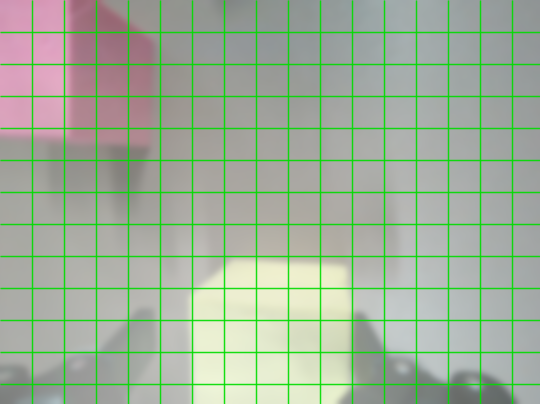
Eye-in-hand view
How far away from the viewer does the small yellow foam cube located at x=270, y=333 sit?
Roughly 4.8 in.
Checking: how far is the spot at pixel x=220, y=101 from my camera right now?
Roughly 6.9 in.
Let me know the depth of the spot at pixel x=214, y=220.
Roughly 7.2 in.
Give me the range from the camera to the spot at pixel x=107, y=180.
Roughly 7.6 in.
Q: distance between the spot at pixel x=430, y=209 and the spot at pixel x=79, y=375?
Roughly 6.2 in.
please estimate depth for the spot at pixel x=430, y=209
Roughly 6.4 in.
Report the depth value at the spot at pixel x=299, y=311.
Roughly 4.7 in.
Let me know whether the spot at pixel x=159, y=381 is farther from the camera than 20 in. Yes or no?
No.
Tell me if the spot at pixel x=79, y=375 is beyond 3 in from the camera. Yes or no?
Yes.
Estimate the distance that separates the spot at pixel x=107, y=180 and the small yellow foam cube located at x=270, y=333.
Roughly 5.4 in.
